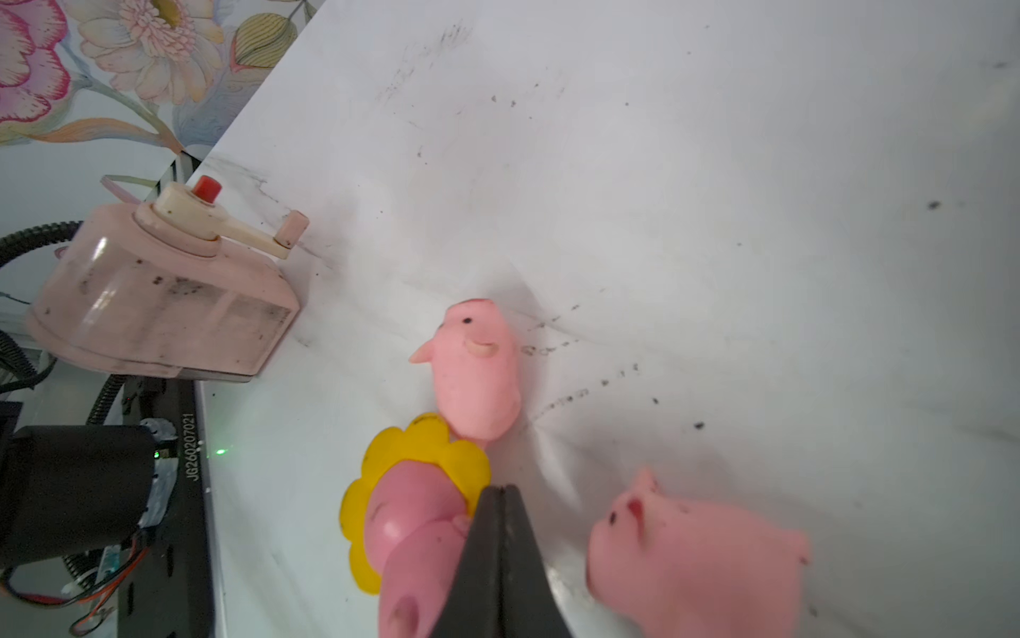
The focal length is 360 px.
Hey, in this wrist-cam shot, is the toy down or up from the pink pig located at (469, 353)?
Options: down | up
down

Check this for me: is the pink pig wider than 18 mm?
Options: Yes | No
Yes

